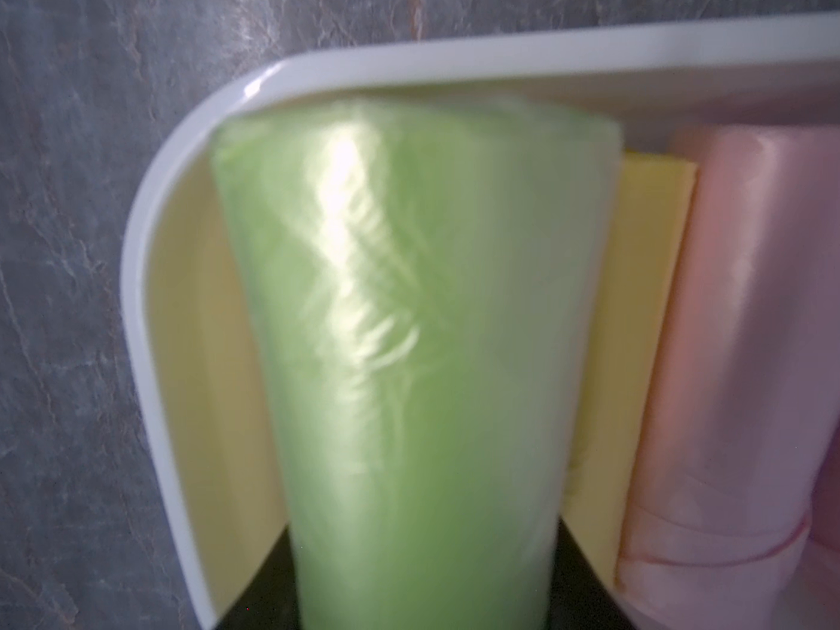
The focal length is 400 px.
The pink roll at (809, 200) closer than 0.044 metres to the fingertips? No.
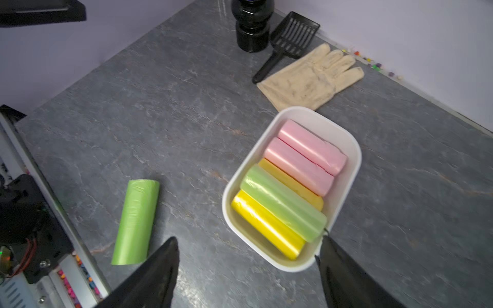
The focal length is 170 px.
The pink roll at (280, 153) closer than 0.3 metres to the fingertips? Yes.
